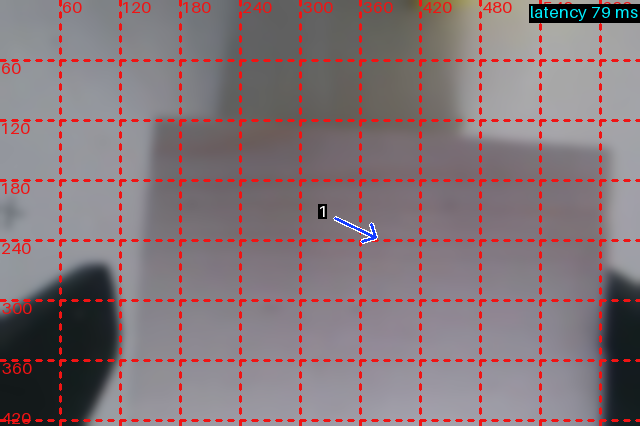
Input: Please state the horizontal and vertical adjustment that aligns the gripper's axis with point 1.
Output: Right: 0.6 centimeters, up: 2.5 centimeters.
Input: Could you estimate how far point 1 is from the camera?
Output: Approximately 9.7 centimeters.
